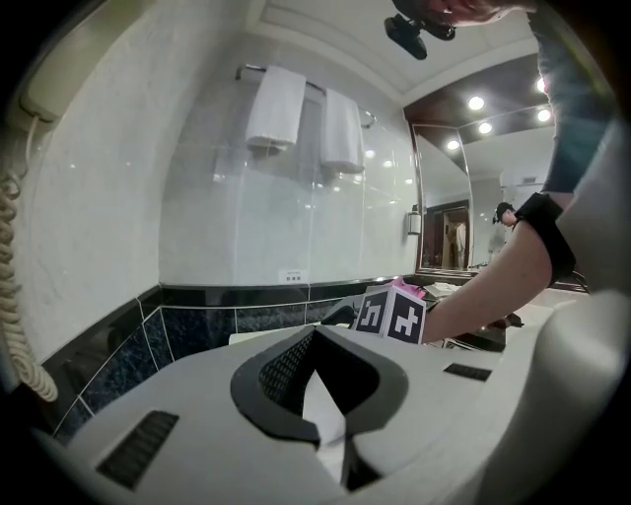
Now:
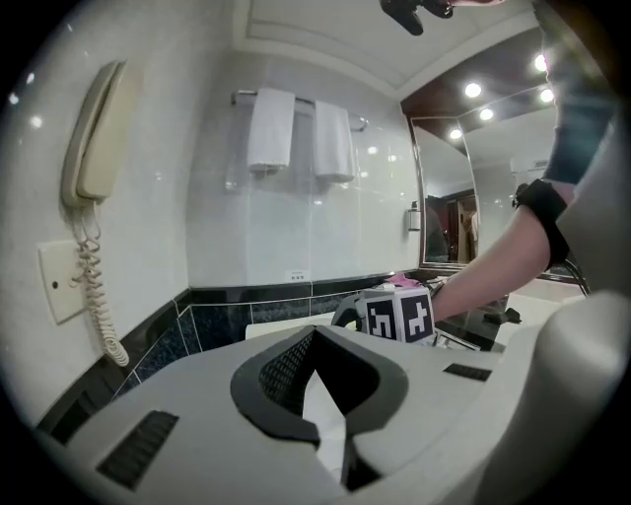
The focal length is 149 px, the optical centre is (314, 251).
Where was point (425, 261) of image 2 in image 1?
[421, 267]
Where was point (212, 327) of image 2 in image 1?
[186, 336]
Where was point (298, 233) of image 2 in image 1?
[297, 225]
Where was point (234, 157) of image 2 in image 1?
[231, 132]
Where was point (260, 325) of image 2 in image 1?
[247, 334]
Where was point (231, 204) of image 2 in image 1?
[220, 184]
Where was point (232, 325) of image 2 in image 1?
[211, 334]
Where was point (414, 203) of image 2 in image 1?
[415, 207]
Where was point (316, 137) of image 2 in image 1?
[326, 123]
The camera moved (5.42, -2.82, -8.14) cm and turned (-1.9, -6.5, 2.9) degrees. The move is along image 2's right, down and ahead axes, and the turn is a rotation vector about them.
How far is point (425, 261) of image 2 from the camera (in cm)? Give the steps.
Same point in image 1: (421, 267)
Lens distortion: too large to triangulate
Estimated depth ≈ 80.2 cm
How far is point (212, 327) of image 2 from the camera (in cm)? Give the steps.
Same point in image 1: (186, 336)
Lens distortion: too large to triangulate
Estimated depth ≈ 46.6 cm
